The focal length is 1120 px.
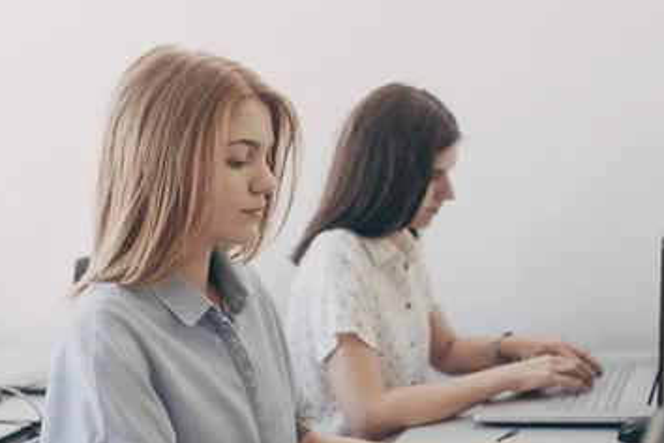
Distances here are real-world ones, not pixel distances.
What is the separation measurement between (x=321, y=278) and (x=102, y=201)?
734 mm

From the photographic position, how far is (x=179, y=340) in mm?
1380

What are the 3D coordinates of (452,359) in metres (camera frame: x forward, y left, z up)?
(2.39, -0.26, -0.30)

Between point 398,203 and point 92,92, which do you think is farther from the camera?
point 92,92

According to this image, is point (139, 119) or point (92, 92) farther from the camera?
point (92, 92)

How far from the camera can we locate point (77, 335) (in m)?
1.28

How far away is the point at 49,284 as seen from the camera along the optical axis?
3025 millimetres

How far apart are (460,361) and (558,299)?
0.33m

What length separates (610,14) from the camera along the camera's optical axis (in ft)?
8.15

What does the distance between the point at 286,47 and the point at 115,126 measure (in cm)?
140

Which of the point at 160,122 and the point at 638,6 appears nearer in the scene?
the point at 160,122

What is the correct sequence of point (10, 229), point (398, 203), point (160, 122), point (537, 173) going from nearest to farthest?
point (160, 122) < point (398, 203) < point (537, 173) < point (10, 229)

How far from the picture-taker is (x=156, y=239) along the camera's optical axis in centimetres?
135

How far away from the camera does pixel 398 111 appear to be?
84.1 inches

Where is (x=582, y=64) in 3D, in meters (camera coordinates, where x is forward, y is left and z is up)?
(2.51, -0.56, 0.35)

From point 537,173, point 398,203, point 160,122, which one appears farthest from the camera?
point 537,173

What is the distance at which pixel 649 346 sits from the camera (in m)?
2.49

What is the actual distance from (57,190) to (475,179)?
3.73ft

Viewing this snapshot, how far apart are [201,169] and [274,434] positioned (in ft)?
1.22

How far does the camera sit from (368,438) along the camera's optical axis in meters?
1.96

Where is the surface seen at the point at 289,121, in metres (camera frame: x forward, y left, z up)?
(1.54, 0.06, 0.14)

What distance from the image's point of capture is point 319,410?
6.79 ft

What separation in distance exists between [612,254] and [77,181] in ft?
4.60
